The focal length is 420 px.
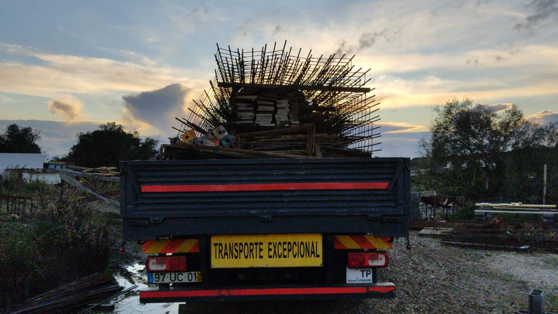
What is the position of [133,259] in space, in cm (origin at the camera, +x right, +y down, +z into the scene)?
(-307, 215, 878)

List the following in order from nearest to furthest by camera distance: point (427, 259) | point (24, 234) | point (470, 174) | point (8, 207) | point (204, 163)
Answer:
point (204, 163) < point (24, 234) < point (427, 259) < point (8, 207) < point (470, 174)

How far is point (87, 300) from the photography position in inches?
237

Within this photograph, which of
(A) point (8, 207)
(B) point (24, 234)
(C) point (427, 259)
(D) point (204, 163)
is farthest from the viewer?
(A) point (8, 207)

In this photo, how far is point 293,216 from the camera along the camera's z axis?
4.23 m

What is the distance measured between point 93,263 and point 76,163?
37219mm

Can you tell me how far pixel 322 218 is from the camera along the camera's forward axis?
4.26m

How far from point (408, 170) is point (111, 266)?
6105 millimetres

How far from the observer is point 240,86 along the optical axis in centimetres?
892

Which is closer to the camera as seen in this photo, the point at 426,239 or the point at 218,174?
the point at 218,174

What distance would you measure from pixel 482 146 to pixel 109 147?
110ft

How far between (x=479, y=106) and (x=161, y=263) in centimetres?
2182

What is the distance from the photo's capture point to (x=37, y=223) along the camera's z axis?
7.42 meters

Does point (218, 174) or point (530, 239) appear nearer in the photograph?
point (218, 174)

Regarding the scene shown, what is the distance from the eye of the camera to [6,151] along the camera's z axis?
48693mm

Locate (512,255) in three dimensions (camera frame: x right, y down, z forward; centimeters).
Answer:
(547, 230, 968)

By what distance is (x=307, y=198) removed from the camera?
4245mm

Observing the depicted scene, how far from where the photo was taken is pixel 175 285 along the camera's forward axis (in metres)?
4.56

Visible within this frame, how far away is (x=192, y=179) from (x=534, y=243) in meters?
9.93

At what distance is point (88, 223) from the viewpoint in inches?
311

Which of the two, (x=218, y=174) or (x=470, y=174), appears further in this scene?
(x=470, y=174)

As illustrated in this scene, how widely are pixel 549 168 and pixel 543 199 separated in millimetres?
2486

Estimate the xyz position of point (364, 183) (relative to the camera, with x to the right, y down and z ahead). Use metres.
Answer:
(0.88, 0.27, 4.28)
